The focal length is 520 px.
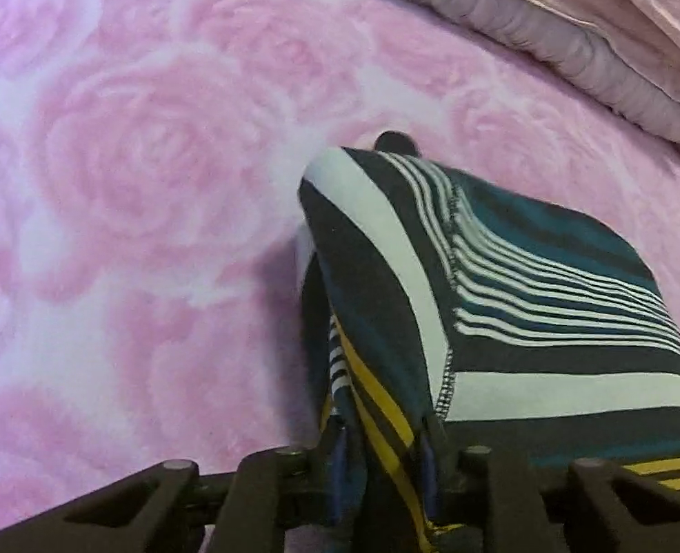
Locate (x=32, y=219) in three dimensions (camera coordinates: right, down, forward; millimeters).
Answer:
(-124, -24, 180)

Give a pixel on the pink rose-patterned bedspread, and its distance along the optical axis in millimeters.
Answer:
[50,176], 194 millimeters

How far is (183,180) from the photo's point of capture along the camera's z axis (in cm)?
22.4

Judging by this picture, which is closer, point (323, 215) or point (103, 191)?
point (323, 215)

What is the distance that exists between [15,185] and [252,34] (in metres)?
0.184

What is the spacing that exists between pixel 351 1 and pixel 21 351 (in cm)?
36.1

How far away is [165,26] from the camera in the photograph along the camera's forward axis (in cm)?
27.5

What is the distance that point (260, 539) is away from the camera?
0.069 metres

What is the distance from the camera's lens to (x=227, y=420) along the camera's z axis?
17.6 centimetres

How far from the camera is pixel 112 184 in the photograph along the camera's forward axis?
0.677ft

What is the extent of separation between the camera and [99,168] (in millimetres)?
207

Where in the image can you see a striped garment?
(521, 307)

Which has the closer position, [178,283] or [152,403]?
[152,403]

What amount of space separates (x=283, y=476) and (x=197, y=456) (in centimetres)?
7.7

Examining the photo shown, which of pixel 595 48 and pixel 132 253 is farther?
pixel 595 48

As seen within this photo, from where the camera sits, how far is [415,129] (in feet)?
1.084

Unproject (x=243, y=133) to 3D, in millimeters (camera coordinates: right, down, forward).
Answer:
(-50, -73, 256)

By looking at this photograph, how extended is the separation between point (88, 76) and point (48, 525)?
23.3 cm

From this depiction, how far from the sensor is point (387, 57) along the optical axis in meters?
0.362
